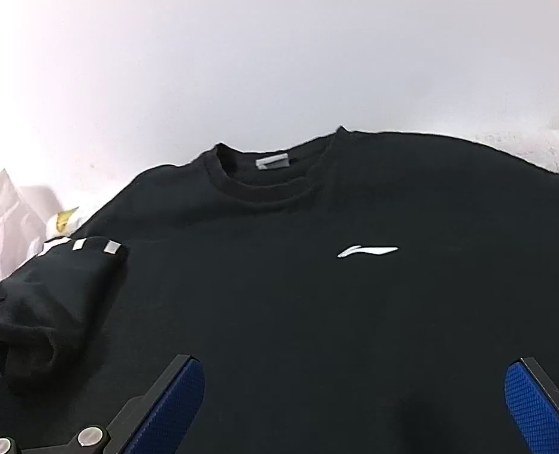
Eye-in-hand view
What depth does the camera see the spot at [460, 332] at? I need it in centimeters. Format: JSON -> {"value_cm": 18.4}
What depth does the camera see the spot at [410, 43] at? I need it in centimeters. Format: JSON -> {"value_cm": 37.0}
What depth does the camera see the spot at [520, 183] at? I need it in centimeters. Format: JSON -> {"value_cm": 27.5}
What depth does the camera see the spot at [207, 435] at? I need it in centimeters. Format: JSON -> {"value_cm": 18.3}
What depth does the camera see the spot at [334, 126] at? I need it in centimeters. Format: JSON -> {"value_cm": 43.8}
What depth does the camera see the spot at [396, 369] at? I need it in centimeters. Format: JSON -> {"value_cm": 18.2}
